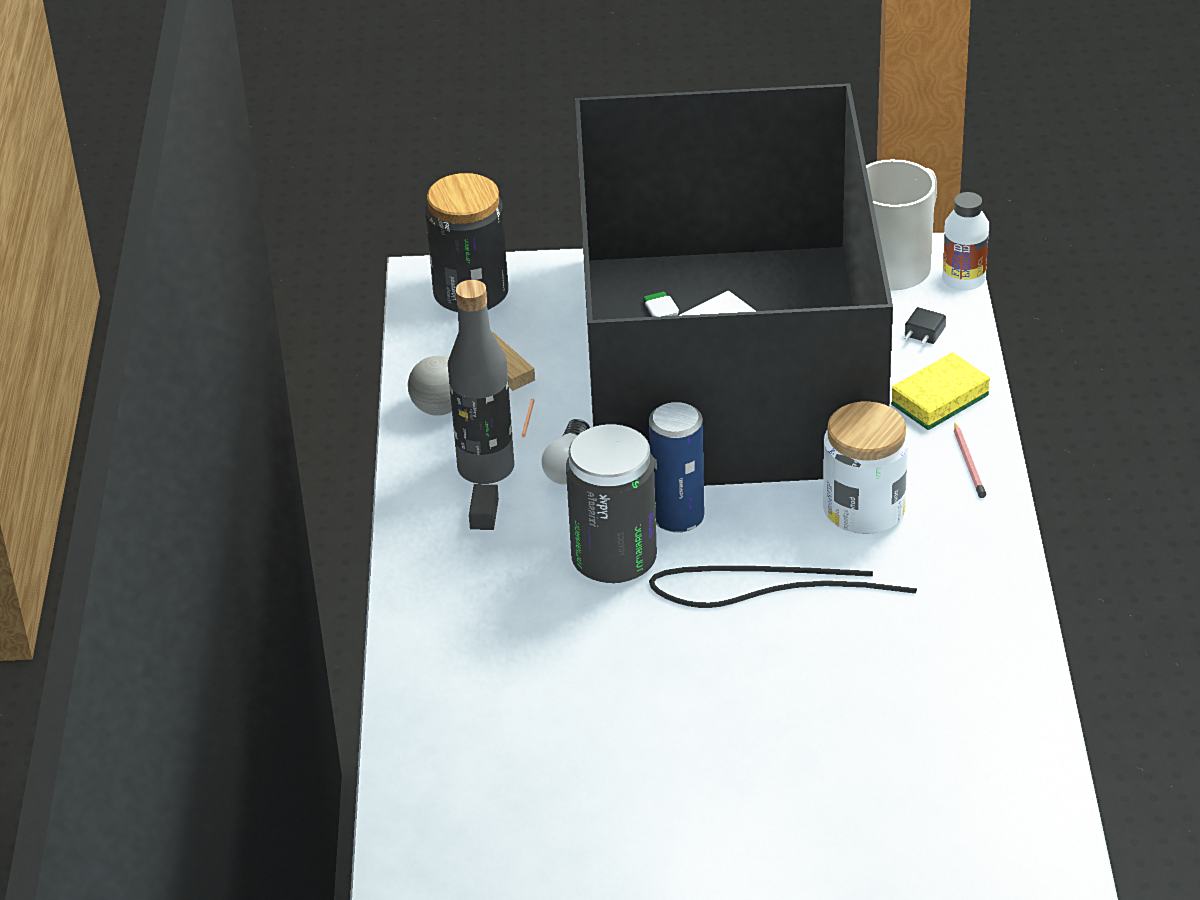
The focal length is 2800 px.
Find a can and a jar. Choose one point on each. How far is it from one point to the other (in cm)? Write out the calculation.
Can: pixel (677, 466), depth ≈ 277.6 cm
Jar: pixel (466, 237), depth ≈ 305.2 cm
Offset across the image ≈ 33.3 cm
Depth offset = 305.2 − 277.6 = 27.6 cm
Total distance = √(offset across the image² + depth offset²) = √(33.3² + 27.6²) = 43.3 cm
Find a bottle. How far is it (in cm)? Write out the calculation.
Location: (479, 392)
Opposite edges: (449, 384), (507, 379)
Size in pixels = √((507 − 449)² + (384 − 379)²) = 58 px
Physical size ≈ 5.9 cm
Distance = focal length × physical size / size in pixels = 2800 × 5.9 / 58 = 284.8 cm
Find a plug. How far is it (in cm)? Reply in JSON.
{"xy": [660, 305], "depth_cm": 310.6}
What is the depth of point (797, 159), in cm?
311.1
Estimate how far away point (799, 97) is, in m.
3.058
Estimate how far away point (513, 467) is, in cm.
292.3
